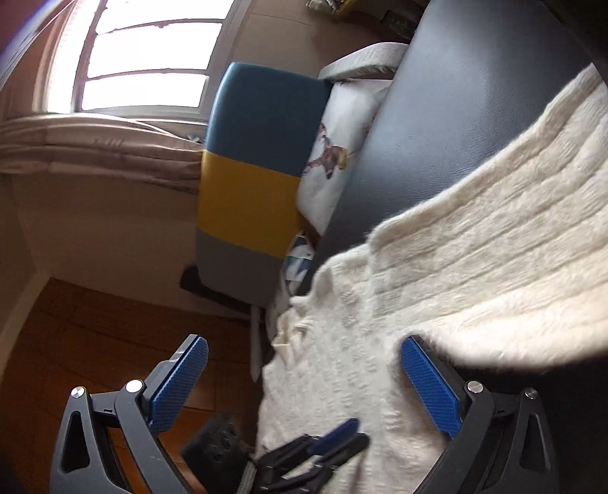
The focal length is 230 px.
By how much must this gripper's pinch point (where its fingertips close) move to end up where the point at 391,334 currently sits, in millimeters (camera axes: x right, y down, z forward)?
(68, 17, 38)

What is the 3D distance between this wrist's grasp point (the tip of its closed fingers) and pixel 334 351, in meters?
0.140

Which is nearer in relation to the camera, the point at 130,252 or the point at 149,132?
the point at 149,132

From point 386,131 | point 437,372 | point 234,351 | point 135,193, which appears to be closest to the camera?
point 437,372

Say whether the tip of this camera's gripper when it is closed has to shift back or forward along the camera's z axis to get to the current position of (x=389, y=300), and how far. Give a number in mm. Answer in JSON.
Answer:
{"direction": "forward", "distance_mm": 49}

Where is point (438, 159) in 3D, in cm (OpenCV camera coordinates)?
(10.9, -8.5, 15.0)

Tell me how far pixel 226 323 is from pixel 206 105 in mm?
1459

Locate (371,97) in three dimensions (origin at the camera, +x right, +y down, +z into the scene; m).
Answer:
(0.165, -0.406, 0.436)

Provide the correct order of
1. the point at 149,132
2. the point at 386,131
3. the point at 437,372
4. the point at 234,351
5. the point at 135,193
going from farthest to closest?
1. the point at 234,351
2. the point at 135,193
3. the point at 149,132
4. the point at 386,131
5. the point at 437,372

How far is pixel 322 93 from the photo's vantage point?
2.007 ft

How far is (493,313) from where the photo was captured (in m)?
0.089

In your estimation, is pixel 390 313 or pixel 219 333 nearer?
pixel 390 313

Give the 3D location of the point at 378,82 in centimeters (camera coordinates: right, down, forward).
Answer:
(18.5, -45.1, 42.0)

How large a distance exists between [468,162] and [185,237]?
1360 millimetres

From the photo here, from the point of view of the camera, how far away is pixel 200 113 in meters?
0.880

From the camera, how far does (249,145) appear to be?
74.3 cm

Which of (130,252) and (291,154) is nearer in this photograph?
(291,154)

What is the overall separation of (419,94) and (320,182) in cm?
47.0

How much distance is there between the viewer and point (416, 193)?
0.578ft

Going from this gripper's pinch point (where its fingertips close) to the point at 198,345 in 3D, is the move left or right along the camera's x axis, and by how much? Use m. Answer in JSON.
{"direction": "left", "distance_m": 0.050}

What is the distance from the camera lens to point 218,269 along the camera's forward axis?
112.3 centimetres

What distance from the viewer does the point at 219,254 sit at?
105.7 centimetres

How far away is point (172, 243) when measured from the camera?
1.223 meters

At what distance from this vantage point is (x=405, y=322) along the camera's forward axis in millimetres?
157

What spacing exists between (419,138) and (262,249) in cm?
88.8

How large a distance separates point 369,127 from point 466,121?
0.416 meters

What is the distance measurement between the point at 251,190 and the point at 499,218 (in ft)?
2.812
